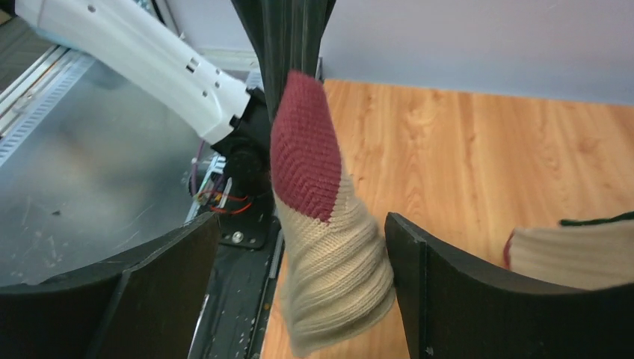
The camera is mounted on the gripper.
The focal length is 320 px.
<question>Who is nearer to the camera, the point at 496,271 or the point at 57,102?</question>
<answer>The point at 496,271.</answer>
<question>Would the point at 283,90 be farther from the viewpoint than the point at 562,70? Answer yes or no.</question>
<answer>No.</answer>
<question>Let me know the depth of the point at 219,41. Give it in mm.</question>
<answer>655 mm.</answer>
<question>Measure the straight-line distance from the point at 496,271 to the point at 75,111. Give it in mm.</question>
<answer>712 mm.</answer>
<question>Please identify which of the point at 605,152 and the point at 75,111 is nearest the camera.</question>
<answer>The point at 605,152.</answer>
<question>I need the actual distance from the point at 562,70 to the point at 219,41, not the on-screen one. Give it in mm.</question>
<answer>649 mm.</answer>
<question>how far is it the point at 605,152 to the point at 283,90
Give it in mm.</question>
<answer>599 mm.</answer>
